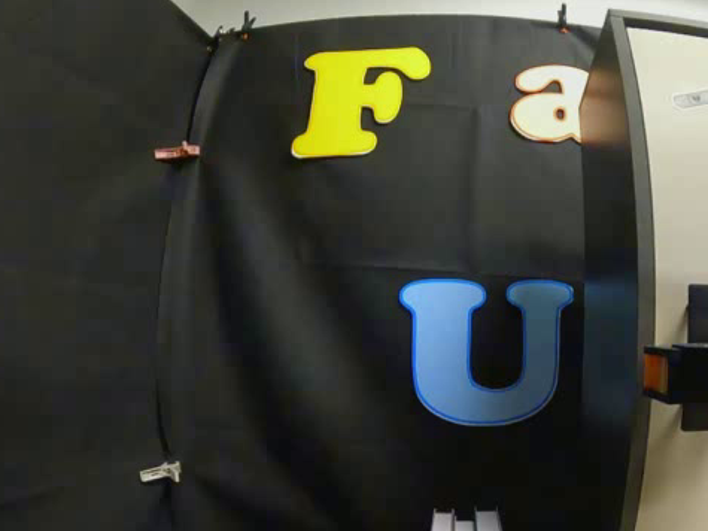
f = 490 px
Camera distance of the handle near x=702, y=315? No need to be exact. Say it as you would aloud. Thirty-three centimetres.
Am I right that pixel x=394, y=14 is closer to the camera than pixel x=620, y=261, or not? No.
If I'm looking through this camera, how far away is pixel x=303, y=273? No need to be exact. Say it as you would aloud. Ninety-two centimetres.
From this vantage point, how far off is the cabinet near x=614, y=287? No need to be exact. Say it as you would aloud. Forty-seven centimetres.
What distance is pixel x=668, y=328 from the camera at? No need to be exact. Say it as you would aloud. Thirty-six centimetres.
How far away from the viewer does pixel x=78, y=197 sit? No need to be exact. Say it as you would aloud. Seventy-two centimetres.
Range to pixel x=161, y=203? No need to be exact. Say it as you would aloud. Ninety-three centimetres.
